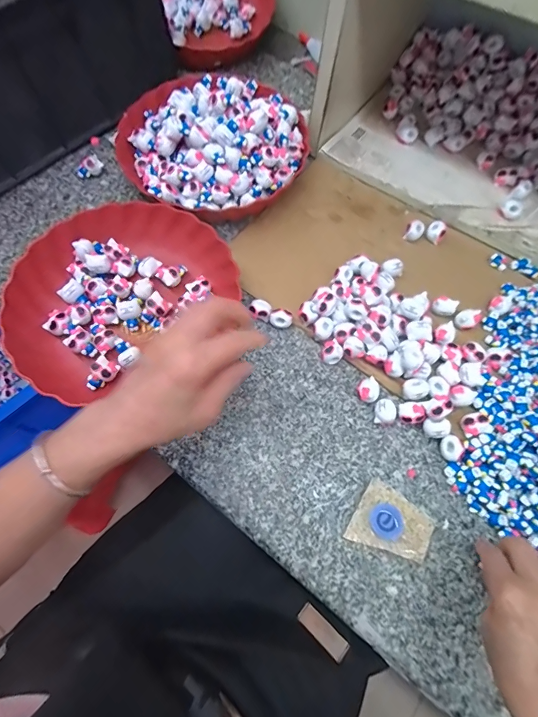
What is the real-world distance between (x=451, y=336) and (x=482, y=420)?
0.094 metres

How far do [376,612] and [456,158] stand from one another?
22.74 inches

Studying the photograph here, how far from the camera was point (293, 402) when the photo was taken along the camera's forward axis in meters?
0.407

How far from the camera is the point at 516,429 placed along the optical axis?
0.369 m

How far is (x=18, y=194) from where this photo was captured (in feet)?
1.665

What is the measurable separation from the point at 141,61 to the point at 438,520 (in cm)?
68.8

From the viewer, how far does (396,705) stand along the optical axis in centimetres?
91.5

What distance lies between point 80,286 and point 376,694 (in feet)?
3.895

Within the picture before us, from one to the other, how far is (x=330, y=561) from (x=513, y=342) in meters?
0.312

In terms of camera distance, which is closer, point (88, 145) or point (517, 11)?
point (517, 11)

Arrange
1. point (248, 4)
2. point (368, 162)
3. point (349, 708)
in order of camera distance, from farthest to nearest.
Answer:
point (248, 4) → point (368, 162) → point (349, 708)

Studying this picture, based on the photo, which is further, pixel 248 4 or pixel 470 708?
pixel 248 4

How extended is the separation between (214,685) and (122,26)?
0.728 metres

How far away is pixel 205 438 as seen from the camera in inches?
15.36

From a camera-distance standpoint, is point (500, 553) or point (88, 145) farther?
point (88, 145)

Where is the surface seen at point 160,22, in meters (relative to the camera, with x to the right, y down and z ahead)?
(-0.146, -0.454, 0.504)

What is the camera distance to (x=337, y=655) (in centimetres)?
39.9

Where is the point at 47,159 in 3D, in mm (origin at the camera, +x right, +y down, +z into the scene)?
(-309, -278, 520)

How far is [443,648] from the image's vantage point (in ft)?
1.071

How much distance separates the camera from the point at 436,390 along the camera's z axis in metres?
0.391

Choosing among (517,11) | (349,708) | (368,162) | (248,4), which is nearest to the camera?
(517,11)

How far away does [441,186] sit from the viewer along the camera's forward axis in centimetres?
50.6

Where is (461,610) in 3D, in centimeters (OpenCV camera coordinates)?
(17.5, 22.8, 33.8)
